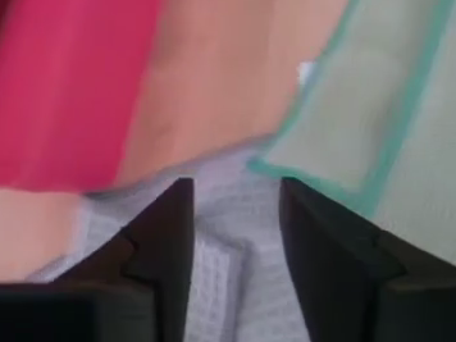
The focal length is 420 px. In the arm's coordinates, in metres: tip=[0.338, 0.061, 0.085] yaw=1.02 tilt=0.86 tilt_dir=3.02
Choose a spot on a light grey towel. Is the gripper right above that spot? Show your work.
Light grey towel: pixel (223, 258)
Spot straight below the gripper: (315, 242)
Error right in the picture ≈ -0.043 m
Error up in the picture ≈ -0.005 m
Picture right, in the arm's axes = (cos(yaw), sin(yaw)) = (cos(1.02), sin(1.02)) = (0.523, 0.852)
Picture up, in the arm's axes = (-sin(yaw), cos(yaw)) = (-0.852, 0.523)
Move = error right * picture right + error up * picture up = -0.043 * (0.523, 0.852) + (-0.005) * (-0.852, 0.523) = (-0.018, -0.039) m
New position = tip + move = (0.338, 0.061) + (-0.018, -0.039) = (0.320, 0.022) m
Distance to move = sqrt((-0.018)^2 + (-0.039)^2) = 0.043 m
Lined up (within 0.02 m)? 0.043 >= 0.02, so no
